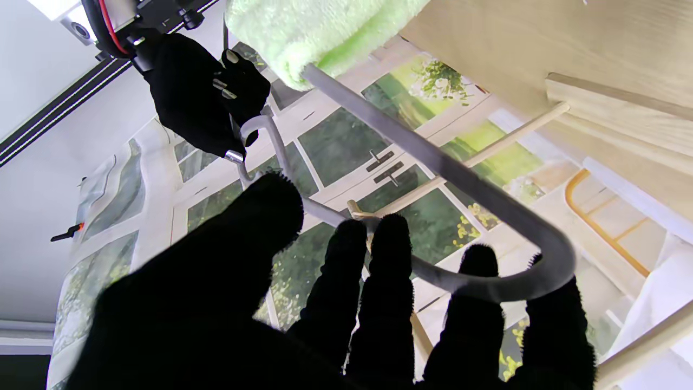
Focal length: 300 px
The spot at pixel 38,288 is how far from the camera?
Depth: 140.4 centimeters.
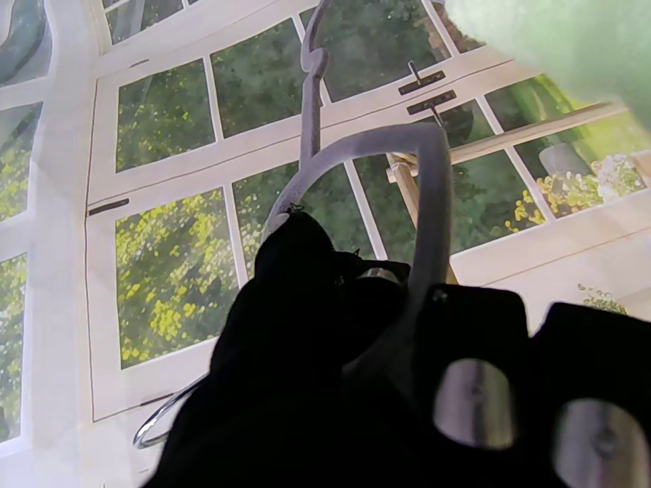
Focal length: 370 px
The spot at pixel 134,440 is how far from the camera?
Depth: 44.9 centimeters.
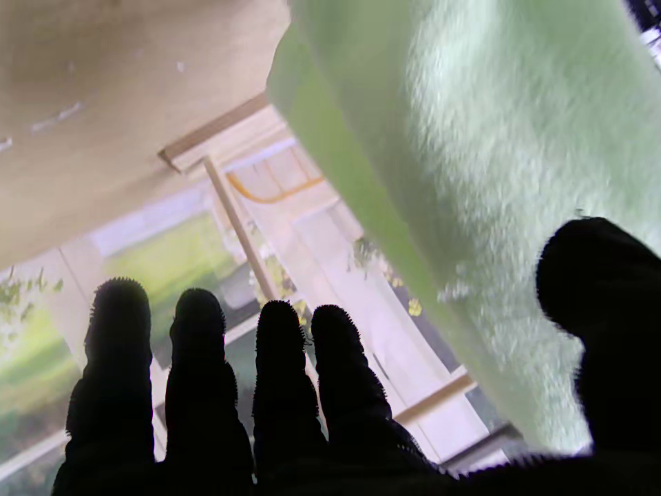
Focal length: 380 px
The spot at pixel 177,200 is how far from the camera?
Depth: 54.8 centimeters.
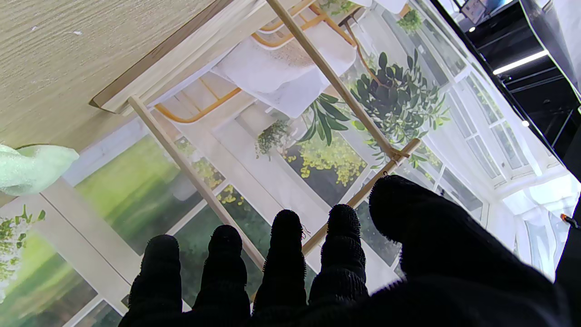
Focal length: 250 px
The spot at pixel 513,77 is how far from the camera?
Depth: 399.3 centimeters.
